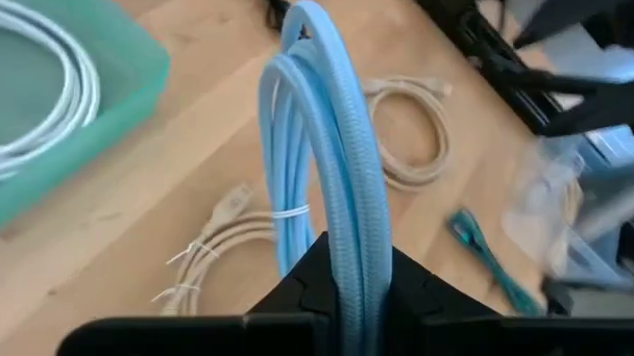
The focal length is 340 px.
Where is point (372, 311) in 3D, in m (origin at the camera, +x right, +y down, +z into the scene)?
(0.012, 0.028, 0.071)

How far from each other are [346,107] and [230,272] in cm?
24.3

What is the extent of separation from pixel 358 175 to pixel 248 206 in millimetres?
245

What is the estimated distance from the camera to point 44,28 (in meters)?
0.268

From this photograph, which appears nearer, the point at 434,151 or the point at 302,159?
the point at 302,159

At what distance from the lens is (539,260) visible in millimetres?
442

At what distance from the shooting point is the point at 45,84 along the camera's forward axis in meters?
0.267

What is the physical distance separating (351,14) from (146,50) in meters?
0.280

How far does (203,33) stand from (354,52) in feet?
0.582

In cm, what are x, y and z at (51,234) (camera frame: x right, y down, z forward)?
(-19.4, 4.2, 24.2)

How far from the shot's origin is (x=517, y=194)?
0.462 meters

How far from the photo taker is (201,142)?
30.9 centimetres

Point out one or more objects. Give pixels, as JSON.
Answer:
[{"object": "coil", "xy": [324, 180]}]

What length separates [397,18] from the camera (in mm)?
472

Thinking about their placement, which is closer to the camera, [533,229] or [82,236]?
[82,236]

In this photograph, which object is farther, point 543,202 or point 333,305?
point 543,202

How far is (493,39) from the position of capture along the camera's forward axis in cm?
50.9

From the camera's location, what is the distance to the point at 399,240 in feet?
1.200
